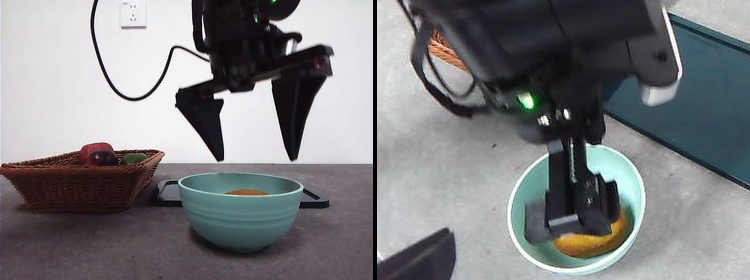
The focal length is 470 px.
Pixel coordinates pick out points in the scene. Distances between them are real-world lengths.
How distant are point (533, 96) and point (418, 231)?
28.2 cm

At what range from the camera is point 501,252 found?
1.515 ft

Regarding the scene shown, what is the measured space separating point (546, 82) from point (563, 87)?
1.2cm

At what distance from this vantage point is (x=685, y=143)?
1.544 ft

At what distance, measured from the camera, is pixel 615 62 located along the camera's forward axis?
10.55 inches

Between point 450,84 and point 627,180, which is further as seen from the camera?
point 450,84

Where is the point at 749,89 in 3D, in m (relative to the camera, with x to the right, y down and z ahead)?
(0.200, -0.055, 0.486)

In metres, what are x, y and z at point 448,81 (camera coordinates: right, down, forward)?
(-0.141, -0.073, 0.608)

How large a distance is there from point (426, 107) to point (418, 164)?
0.265ft

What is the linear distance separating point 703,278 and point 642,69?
0.219 metres

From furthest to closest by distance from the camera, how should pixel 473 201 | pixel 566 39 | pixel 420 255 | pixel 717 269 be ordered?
1. pixel 473 201
2. pixel 717 269
3. pixel 566 39
4. pixel 420 255

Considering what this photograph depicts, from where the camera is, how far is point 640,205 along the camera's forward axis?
15.60 inches

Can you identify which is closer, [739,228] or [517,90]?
[517,90]

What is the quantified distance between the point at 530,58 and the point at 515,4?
34 mm

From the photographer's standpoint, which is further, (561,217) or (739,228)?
(739,228)

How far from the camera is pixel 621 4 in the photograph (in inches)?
8.35

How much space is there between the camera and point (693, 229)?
1.389 ft

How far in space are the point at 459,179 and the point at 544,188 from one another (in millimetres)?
118

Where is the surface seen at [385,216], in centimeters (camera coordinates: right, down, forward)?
(-18.0, 7.9, 51.7)

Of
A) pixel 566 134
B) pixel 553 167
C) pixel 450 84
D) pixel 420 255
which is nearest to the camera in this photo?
pixel 420 255

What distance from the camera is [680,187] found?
449mm

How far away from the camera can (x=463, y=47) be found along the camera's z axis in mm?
240

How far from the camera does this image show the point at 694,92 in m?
0.503
